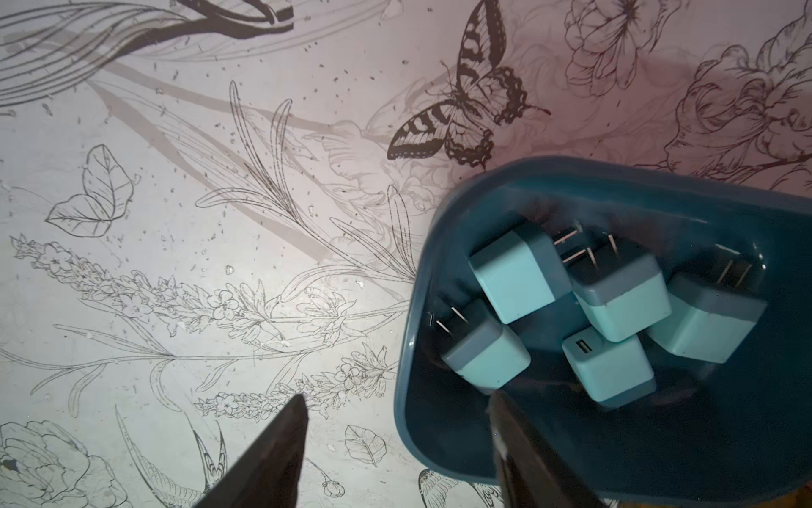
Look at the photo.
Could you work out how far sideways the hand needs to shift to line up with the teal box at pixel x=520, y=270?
About 6.6 cm to the right, I think.
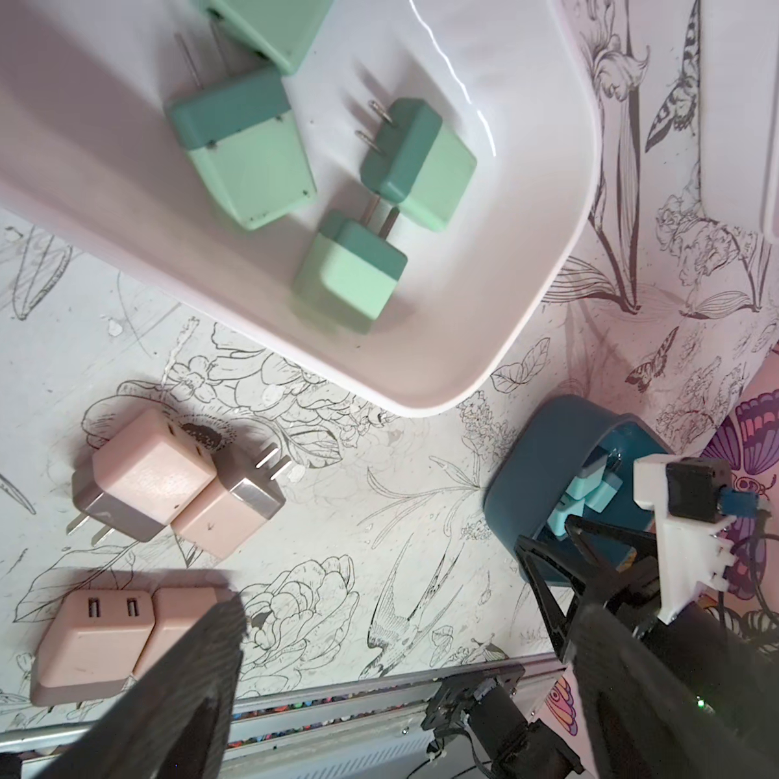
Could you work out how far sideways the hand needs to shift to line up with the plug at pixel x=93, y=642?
About 15.6 cm to the left, I think.
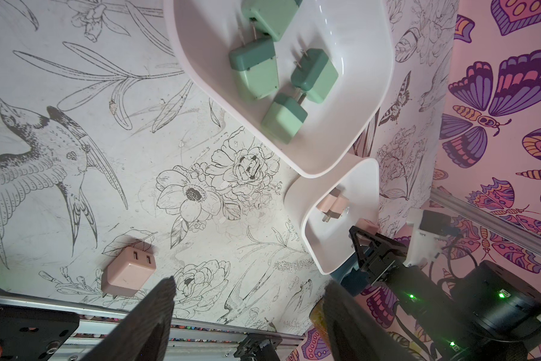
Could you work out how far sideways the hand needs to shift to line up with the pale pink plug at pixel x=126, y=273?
About 14.1 cm to the left, I think.
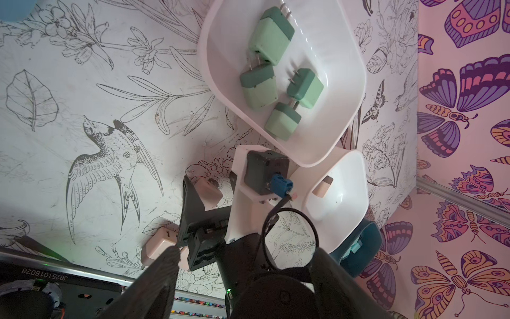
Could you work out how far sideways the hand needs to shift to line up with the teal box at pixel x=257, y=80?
About 1.4 cm to the right, I think.
